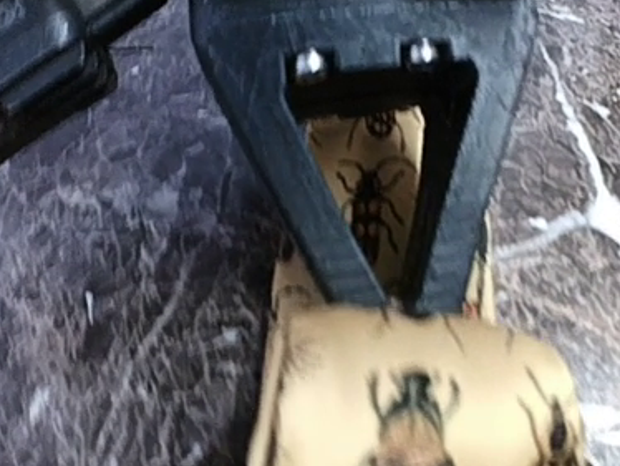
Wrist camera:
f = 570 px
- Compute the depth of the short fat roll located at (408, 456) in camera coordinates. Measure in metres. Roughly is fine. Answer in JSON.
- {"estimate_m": 0.07}
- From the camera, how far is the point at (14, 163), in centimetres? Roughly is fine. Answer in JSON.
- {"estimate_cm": 18}
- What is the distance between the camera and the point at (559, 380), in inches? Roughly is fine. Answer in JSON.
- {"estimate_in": 3}
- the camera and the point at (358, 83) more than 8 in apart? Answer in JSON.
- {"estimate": false}
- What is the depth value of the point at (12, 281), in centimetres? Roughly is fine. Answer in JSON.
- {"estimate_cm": 15}
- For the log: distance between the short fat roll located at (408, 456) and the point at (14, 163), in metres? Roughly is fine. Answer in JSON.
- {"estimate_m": 0.17}
